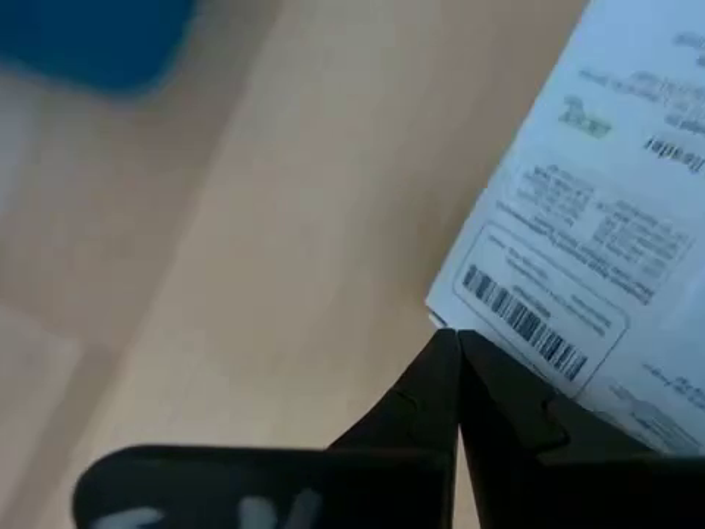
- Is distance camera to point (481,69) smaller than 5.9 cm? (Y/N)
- N.
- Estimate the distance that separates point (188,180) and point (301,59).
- ~0.045 m.
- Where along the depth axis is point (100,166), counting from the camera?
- ~0.138 m.
